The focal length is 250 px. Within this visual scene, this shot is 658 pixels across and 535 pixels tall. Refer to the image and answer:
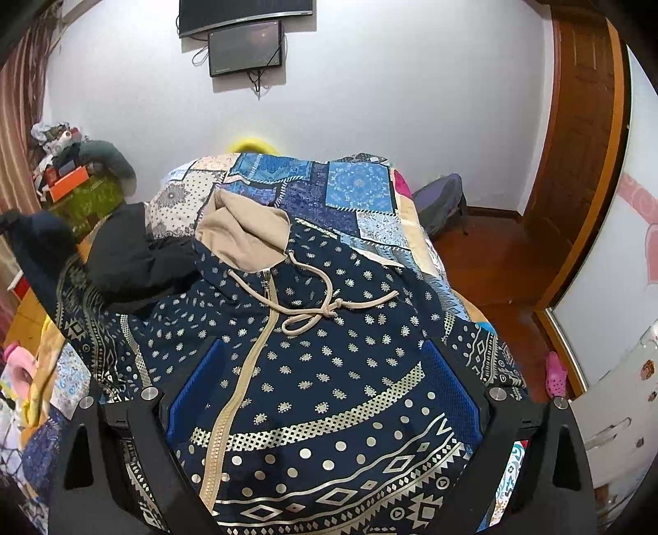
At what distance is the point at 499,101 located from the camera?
3.546 feet

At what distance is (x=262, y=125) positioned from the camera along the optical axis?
1.238 m

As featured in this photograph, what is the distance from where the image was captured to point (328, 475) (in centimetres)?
13.2

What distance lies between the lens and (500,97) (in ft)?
3.472

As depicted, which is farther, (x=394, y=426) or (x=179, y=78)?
(x=179, y=78)

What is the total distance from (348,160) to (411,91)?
0.868m

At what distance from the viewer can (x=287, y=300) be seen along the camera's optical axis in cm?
32.5

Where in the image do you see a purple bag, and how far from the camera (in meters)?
(440, 202), 1.288 meters

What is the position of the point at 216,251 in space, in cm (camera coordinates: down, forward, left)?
(-3.5, 39.2, 17.2)

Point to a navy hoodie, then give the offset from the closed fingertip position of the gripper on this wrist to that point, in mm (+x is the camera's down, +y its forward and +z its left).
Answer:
(329, 371), offset (55, 97, -7)

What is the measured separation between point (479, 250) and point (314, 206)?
1.220 metres

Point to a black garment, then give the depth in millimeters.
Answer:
[135, 255], 378 millimeters

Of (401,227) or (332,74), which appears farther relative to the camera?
(332,74)

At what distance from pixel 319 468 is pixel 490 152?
6.414ft

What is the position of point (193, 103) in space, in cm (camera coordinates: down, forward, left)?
(-96.3, 108.4, 72.8)

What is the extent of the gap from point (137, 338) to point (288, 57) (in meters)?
1.405

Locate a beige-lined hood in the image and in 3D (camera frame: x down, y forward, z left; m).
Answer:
[242, 235], at (-0.059, 0.389, 0.125)

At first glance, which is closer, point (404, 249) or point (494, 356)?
point (494, 356)

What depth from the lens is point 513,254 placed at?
52.08 inches

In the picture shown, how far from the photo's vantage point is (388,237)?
58.8 cm

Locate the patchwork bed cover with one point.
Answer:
[358, 185]

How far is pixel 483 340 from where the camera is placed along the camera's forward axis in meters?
0.284
